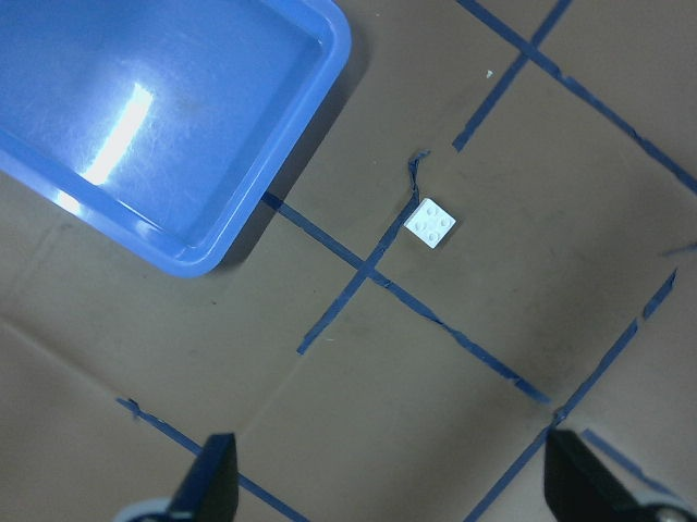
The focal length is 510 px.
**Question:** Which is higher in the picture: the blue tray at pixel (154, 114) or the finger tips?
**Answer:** The blue tray at pixel (154, 114).

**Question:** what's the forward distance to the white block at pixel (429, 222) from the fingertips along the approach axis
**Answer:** Approx. 0.290 metres.

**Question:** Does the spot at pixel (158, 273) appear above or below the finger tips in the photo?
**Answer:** Above.

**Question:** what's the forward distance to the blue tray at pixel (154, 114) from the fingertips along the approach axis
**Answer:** Approx. 0.303 metres.

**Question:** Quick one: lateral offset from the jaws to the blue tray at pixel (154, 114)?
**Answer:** 0.186 metres to the left.

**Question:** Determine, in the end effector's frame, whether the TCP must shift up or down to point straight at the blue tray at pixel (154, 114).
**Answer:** Up.

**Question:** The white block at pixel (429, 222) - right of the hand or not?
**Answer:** Yes.

